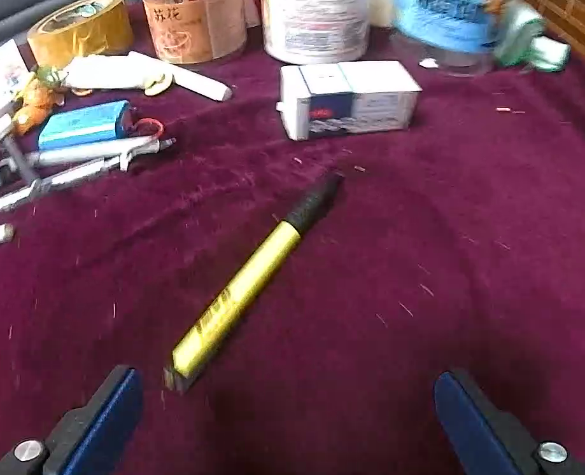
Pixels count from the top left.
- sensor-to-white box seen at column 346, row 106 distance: 22 cm
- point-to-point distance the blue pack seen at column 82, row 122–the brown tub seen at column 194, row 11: 12 cm
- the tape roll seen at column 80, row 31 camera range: 28 cm
